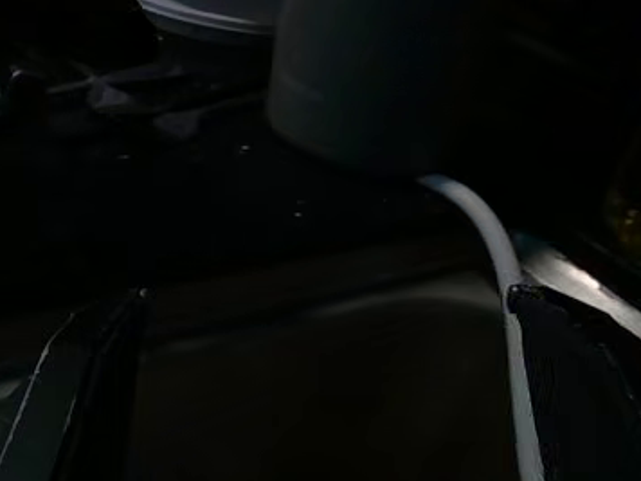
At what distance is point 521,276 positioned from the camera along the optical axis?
0.35 metres

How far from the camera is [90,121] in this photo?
34.6cm

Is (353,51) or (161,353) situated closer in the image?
(161,353)

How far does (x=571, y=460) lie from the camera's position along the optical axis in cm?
9.1

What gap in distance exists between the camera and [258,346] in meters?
0.31

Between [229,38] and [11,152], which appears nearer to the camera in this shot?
[11,152]

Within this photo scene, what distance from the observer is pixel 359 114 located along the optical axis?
0.35 m

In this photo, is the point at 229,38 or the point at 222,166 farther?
the point at 229,38

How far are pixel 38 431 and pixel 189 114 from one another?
12.76 inches

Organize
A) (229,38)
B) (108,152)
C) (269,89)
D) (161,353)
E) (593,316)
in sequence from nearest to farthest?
(593,316)
(161,353)
(108,152)
(269,89)
(229,38)

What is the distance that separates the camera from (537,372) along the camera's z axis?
0.10 meters

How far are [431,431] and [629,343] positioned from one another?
292mm

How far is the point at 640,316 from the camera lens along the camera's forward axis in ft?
1.15

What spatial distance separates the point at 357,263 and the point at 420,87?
0.293ft

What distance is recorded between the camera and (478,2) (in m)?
0.33

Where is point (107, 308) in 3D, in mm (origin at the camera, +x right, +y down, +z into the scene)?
(-29, 9, 96)

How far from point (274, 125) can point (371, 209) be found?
0.08m

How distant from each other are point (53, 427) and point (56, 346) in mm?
14

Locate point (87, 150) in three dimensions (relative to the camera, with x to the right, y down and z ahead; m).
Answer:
(-0.107, -0.042, 0.323)

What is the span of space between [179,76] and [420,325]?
20.1cm

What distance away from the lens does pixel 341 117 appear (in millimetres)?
355

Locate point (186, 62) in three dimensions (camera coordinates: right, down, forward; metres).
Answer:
(-0.083, -0.112, 0.440)

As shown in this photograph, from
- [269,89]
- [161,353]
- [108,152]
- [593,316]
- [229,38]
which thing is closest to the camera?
[593,316]
